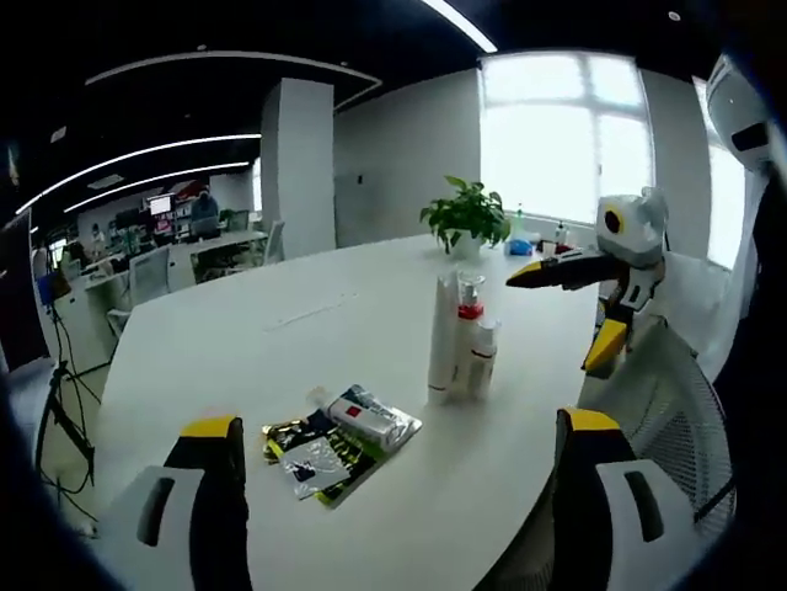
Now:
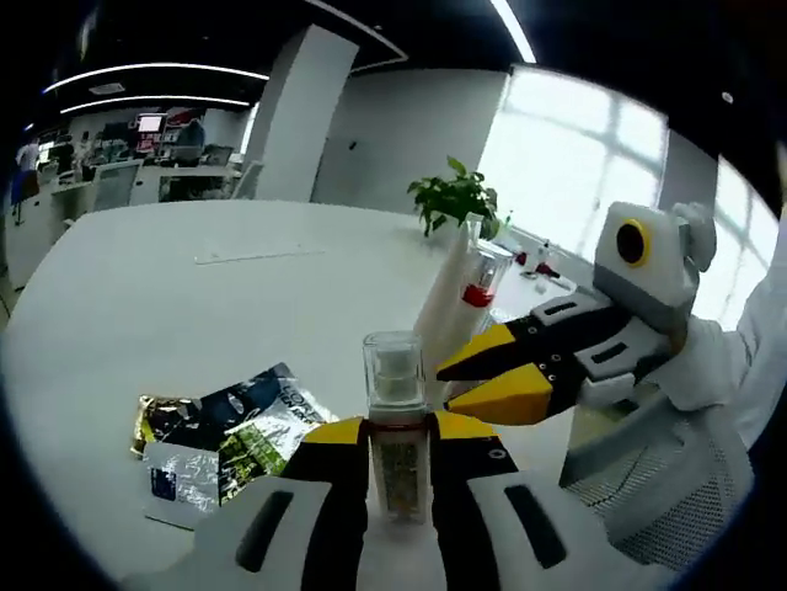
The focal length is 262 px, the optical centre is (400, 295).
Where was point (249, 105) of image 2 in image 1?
[248, 164]
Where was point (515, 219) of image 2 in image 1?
[527, 208]
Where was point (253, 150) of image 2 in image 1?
[270, 209]
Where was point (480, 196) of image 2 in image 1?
[484, 203]
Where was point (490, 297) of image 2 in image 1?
[480, 309]
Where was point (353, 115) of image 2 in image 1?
[351, 149]
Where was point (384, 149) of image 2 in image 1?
[389, 174]
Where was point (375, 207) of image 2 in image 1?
[398, 231]
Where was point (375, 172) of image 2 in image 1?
[388, 198]
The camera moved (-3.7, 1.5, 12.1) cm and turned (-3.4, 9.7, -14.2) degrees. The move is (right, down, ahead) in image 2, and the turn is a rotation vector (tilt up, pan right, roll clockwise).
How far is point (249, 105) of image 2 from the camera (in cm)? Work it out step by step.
Same point in image 1: (248, 164)
Lens distortion: too large to triangulate
Depth by eye ≈ 389.7 cm
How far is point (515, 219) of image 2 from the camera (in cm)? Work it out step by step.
Same point in image 1: (527, 208)
Lens distortion: too large to triangulate
Depth by eye ≈ 221.8 cm
